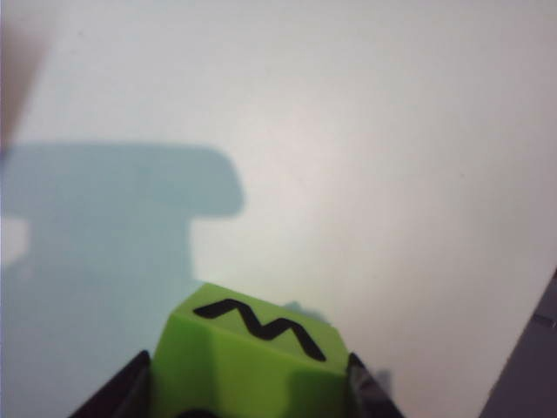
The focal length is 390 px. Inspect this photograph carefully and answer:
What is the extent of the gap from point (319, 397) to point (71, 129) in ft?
0.362

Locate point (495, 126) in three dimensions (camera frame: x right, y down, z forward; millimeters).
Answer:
(79, -32, 151)

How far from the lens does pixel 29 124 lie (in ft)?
0.417

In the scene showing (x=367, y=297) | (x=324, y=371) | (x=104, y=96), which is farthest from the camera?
(x=367, y=297)

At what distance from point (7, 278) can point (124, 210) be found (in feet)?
0.142

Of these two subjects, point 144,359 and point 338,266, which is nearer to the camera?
point 144,359

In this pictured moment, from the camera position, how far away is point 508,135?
0.152 metres

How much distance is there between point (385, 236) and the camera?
5.84 inches

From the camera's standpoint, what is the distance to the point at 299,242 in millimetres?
144

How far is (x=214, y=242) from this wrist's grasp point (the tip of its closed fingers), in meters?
0.054

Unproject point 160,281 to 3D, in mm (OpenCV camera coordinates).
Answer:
(-44, 25, 138)

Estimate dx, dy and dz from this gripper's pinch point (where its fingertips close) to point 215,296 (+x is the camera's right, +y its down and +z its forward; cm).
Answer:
(-1.3, -1.1, 3.0)

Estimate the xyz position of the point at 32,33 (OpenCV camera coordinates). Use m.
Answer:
(-0.080, -0.056, 0.125)

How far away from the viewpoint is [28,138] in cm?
12.7

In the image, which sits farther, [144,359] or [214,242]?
[214,242]

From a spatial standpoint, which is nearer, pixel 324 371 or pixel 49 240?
pixel 324 371

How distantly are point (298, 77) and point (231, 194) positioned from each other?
0.155 ft

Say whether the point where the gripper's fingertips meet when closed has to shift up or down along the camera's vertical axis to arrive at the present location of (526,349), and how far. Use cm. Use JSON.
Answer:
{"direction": "down", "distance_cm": 1.9}

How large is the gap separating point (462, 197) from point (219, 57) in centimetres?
10.2

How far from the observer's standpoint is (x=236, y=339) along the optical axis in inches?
3.54

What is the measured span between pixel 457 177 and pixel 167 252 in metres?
0.110

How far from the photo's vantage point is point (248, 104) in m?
0.136

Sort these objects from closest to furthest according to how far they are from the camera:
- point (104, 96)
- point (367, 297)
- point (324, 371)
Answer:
point (324, 371)
point (104, 96)
point (367, 297)

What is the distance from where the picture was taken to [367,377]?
0.288 feet

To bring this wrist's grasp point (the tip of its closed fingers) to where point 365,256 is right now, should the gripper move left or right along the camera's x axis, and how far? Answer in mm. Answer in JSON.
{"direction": "right", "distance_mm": 39}

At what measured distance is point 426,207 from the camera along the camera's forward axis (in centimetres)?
15.0
